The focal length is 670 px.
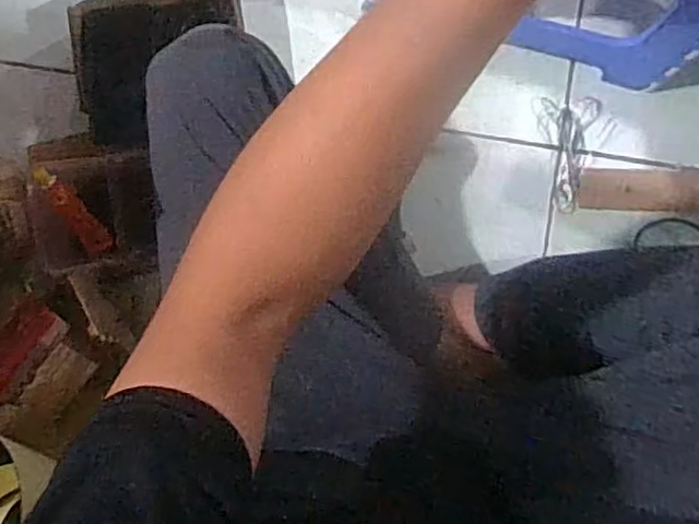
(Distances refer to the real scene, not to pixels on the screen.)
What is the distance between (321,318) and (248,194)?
26.5cm

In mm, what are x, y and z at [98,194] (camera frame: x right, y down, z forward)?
(-260, -68, 655)

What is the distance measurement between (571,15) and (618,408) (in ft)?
1.39

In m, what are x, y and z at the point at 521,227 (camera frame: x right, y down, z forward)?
(0.174, -0.042, 0.784)

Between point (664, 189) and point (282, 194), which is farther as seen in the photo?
point (664, 189)

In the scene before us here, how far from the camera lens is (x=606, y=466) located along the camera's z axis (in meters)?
0.60

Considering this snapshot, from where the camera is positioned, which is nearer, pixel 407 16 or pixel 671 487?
pixel 407 16

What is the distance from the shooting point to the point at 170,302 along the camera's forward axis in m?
0.31

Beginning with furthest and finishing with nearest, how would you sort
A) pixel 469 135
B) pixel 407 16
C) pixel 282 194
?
pixel 469 135 > pixel 282 194 > pixel 407 16

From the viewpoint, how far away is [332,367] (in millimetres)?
542

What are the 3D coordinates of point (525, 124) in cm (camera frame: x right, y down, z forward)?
(18.2, -15.3, 77.8)

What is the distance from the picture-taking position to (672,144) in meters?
0.80

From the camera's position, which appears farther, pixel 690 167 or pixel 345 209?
pixel 690 167

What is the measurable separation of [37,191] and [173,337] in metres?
0.42

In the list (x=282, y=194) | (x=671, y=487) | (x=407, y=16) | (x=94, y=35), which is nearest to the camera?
(x=407, y=16)

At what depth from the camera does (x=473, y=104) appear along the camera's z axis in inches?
30.20

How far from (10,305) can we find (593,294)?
0.55 meters

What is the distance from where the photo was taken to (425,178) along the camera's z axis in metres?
0.77

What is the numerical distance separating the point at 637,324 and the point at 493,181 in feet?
0.70

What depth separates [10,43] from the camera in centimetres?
68.8

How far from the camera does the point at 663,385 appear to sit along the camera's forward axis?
2.004 feet

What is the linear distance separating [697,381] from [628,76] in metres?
0.32

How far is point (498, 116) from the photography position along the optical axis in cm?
77.5
